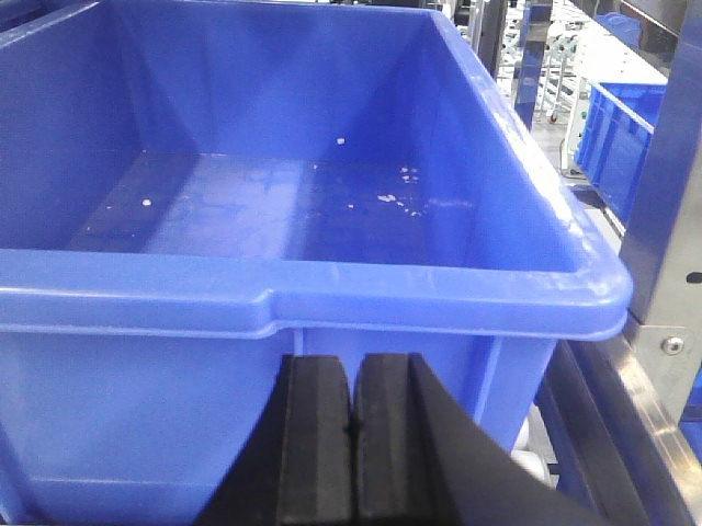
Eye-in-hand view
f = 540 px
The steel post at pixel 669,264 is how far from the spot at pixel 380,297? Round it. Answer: 25 centimeters
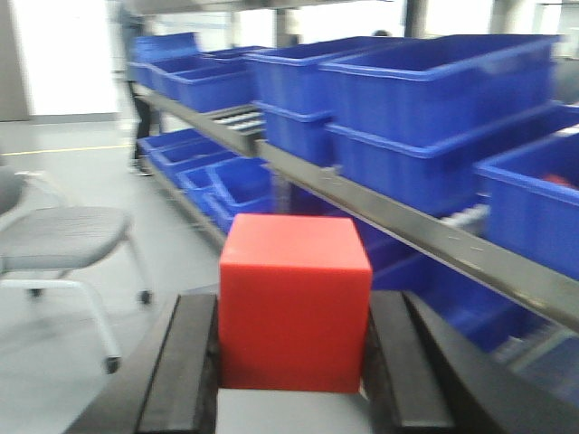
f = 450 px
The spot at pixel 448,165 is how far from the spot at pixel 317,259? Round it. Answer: 90 centimeters
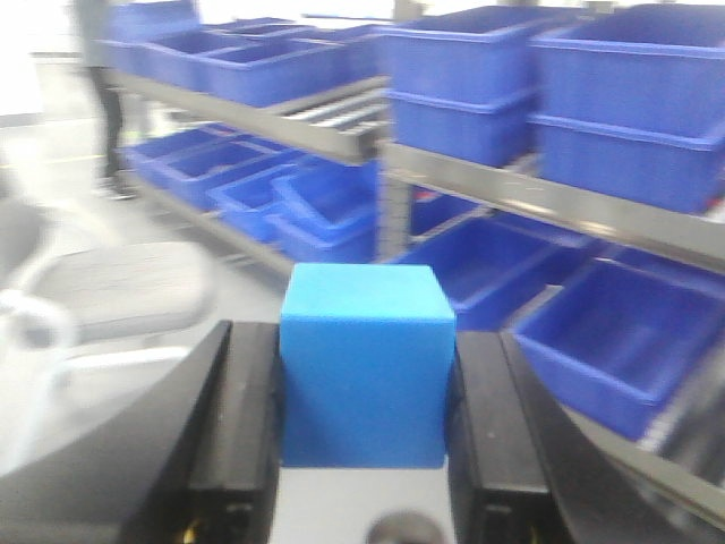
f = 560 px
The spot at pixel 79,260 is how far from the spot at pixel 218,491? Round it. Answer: 184 centimeters
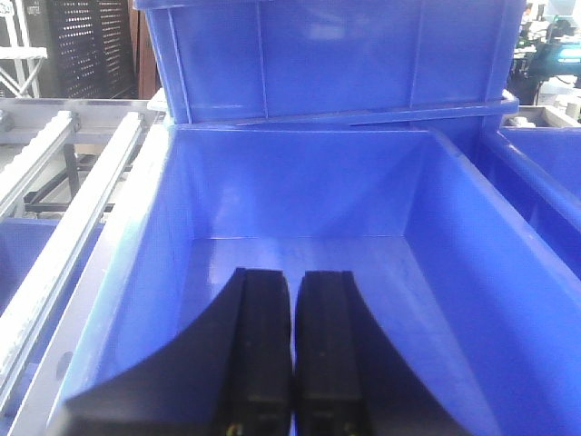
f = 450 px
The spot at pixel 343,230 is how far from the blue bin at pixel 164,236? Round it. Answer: 28 centimeters
